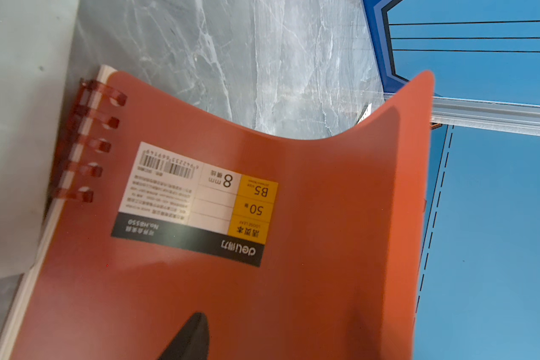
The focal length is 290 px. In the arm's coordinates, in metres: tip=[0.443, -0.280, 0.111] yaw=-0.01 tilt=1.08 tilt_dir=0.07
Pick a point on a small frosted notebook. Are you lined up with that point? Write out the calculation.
Small frosted notebook: pixel (217, 295)
Where the gripper would land if lowered straight down: (284, 327)
Offset right in the picture ≈ 0.015 m (measured in the arm's xy plane; from this camera angle, the point appears left of the landing spot)
Offset up in the picture ≈ -0.020 m (measured in the arm's xy plane; from this camera angle, the point appears above the landing spot)
Picture right, in the arm's axes = (cos(yaw), sin(yaw)) = (cos(-0.01), sin(-0.01)) = (1.000, -0.010)
Picture up, in the arm's axes = (-sin(yaw), cos(yaw)) = (0.010, 1.000)
Move = offset right * picture right + offset up * picture up = 0.015 * (1.000, -0.010) + (-0.020) * (0.010, 1.000) = (0.015, -0.020) m
Target = tip + move = (0.443, -0.280) + (0.015, -0.020) = (0.458, -0.300) m
Distance to move = sqrt(0.015^2 + (-0.020)^2) = 0.025 m
Lined up (within 0.02 m)? 0.025 >= 0.02, so no
